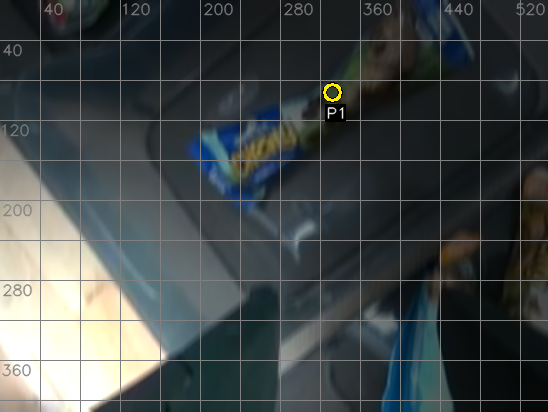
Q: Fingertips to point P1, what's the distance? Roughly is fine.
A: 14 centimeters
